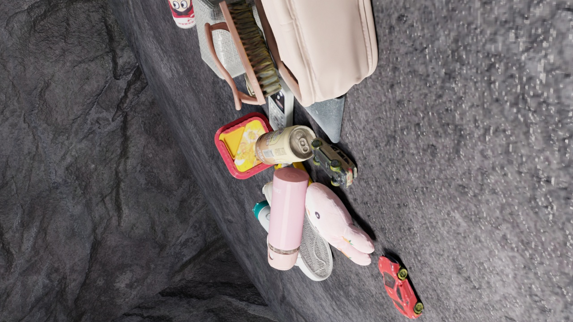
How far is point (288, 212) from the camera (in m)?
0.756
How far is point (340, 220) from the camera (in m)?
0.672
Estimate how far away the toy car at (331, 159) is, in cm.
60.6
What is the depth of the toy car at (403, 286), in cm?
62.9
